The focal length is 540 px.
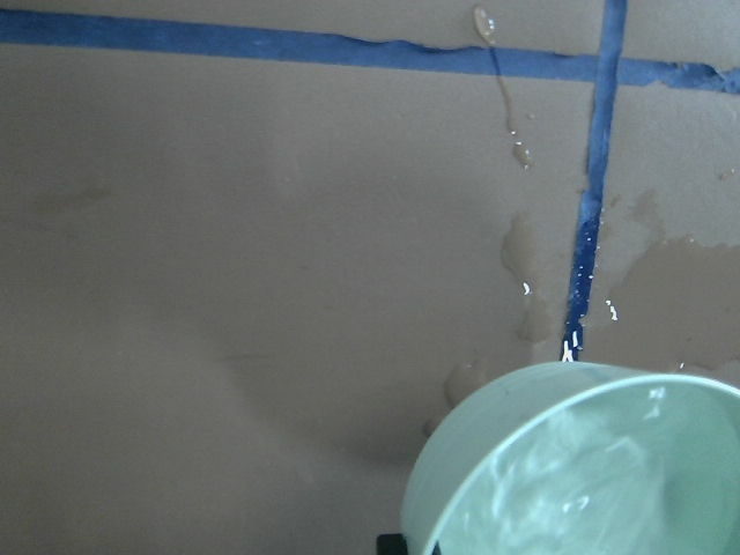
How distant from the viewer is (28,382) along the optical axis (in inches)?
7.51

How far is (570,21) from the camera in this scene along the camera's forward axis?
7.90 inches

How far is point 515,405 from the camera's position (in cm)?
16.8

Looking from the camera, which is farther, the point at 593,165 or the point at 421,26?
the point at 593,165

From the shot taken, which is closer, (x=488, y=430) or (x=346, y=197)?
(x=488, y=430)

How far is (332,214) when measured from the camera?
199 mm

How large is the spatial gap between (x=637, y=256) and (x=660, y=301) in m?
0.024

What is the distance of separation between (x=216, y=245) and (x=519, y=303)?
0.123 metres

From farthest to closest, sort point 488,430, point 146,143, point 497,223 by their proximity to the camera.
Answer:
point 497,223
point 146,143
point 488,430

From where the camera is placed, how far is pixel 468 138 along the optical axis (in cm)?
20.3

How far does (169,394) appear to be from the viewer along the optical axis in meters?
0.202

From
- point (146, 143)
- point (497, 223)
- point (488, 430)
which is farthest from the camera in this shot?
point (497, 223)

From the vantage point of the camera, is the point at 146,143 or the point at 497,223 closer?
the point at 146,143

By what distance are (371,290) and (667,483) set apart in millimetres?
130

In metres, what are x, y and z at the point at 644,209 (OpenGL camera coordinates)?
(0.114, 0.030, -0.224)

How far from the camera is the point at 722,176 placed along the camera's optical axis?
228 mm

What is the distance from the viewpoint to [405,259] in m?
0.209

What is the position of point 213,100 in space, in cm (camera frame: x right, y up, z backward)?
(-5.3, 6.1, -18.2)

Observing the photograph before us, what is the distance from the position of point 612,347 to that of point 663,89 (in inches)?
4.25

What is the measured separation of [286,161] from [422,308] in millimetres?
77

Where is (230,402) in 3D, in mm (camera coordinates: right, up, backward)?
(-54, -47, -208)

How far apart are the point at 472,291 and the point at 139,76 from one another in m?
0.143

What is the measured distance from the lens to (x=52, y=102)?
0.565 ft
